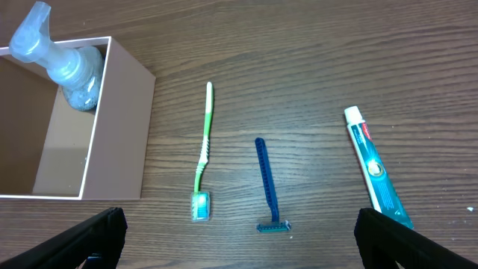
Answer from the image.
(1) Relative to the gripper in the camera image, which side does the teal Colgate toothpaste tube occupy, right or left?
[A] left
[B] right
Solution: B
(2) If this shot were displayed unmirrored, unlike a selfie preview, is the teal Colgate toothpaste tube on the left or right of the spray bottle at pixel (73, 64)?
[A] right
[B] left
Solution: A
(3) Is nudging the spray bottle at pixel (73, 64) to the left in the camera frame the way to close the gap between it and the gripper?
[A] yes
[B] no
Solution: B
